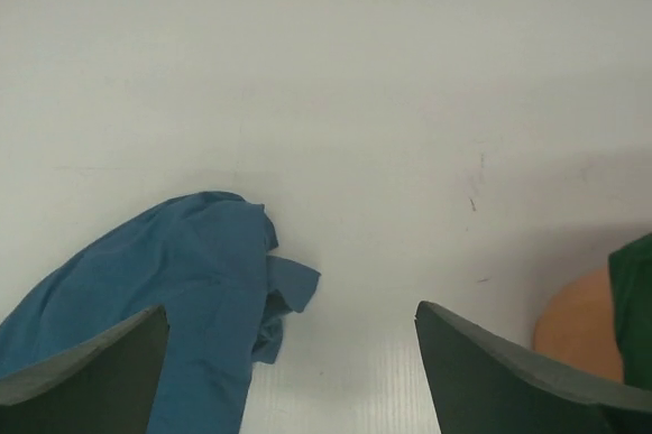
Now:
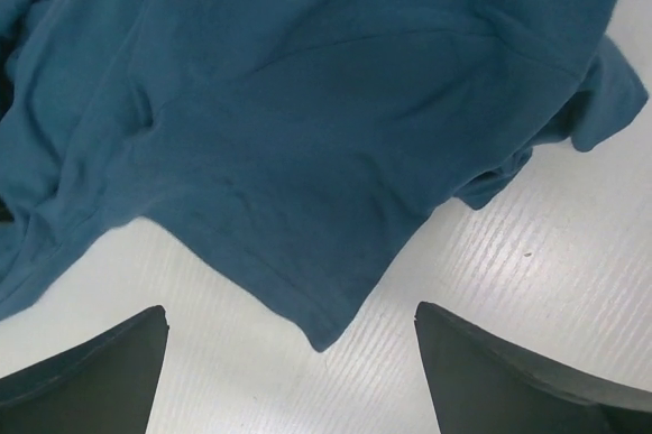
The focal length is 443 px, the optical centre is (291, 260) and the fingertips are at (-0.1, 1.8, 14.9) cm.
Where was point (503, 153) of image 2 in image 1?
[251, 332]
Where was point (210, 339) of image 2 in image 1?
out of view
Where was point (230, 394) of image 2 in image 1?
out of view
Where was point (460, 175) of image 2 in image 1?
[245, 350]
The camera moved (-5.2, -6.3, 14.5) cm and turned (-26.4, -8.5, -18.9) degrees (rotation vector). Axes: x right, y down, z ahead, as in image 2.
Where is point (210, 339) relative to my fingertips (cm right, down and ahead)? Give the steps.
Match in image 1: out of view, so can't triangulate
Depth by eye ≈ 28.8 cm
Right of the camera = (x - centre x) × depth / focal length = (210 - 291) × 28.8 / 443 = -5.3 cm
Down from the camera = (y - centre y) × depth / focal length = (339 - 260) × 28.8 / 443 = 5.1 cm
Offset = (right, down, depth) - fingertips = (-5.3, 5.1, 28.8) - (-0.1, 1.8, 14.9) = (-5.2, 3.3, 13.9) cm
Between the fingers? no
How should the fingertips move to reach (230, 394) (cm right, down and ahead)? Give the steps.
Match in image 1: out of view, so can't triangulate
Depth by eye ≈ 29.3 cm
Right of the camera = (x - centre x) × depth / focal length = (230 - 291) × 29.3 / 443 = -4.0 cm
Down from the camera = (y - centre y) × depth / focal length = (394 - 260) × 29.3 / 443 = 8.9 cm
Offset = (right, down, depth) - fingertips = (-4.0, 8.9, 29.3) - (-0.1, 1.8, 14.9) = (-3.9, 7.1, 14.4) cm
Between the fingers? no
